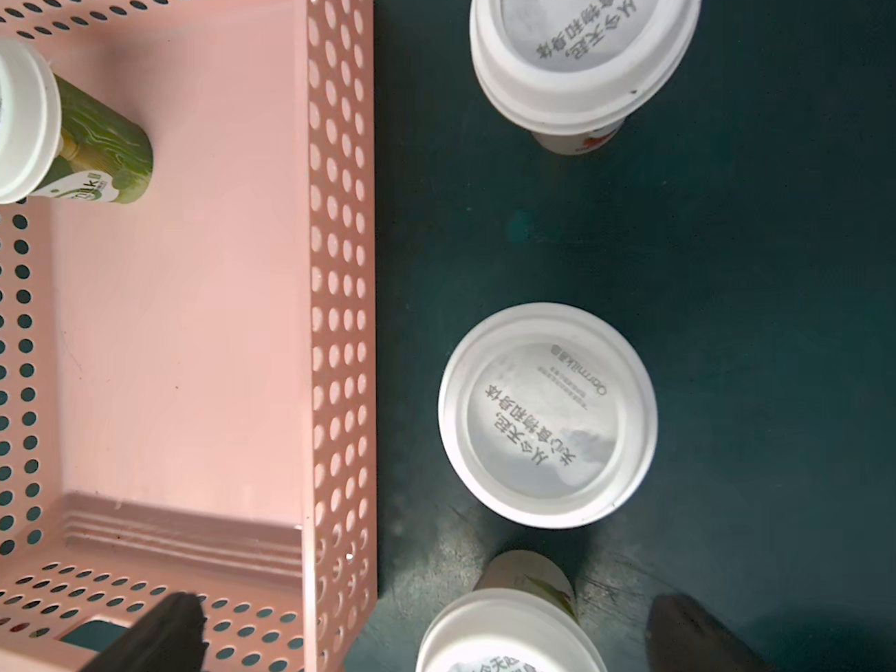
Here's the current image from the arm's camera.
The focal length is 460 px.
Straight-line range from the fingertips to the green-wrapped yogurt cup located at (104, 164): 0.278 m.
The white round plastic lid located at (547, 414) lies to the gripper's right.
On the wrist cam picture, the white round plastic lid located at (547, 414) is away from where the fingers aim, vertically, by 0.002 m up.
